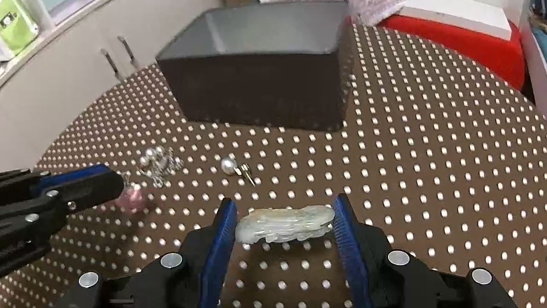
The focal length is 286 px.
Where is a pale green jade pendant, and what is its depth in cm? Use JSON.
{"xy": [285, 223], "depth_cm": 11.3}
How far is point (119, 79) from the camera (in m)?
0.781
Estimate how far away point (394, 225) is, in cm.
15.0
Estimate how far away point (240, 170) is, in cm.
19.6
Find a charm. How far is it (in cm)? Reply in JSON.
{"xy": [132, 197], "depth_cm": 19.3}
